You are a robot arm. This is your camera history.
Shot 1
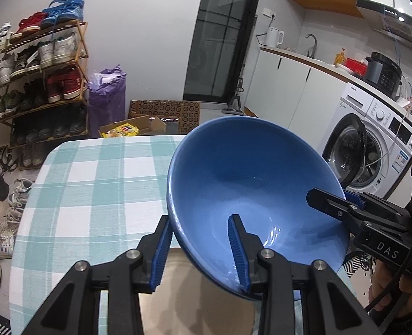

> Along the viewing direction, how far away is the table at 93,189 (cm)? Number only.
34.2
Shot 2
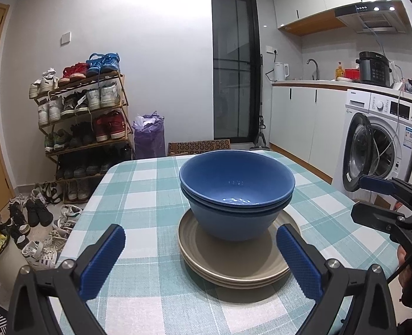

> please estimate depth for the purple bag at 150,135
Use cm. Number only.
101.2
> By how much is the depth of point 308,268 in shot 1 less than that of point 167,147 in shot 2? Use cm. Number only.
130.3
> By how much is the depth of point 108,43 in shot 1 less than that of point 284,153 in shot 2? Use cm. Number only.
122.5
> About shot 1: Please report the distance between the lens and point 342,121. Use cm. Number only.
83.0
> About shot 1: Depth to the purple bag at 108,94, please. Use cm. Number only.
72.4
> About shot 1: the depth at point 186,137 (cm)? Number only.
14.1
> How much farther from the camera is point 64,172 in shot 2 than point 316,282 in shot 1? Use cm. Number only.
95.0
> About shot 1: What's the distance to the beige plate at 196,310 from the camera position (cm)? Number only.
19.9
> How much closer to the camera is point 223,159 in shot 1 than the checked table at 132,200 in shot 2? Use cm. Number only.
22.1
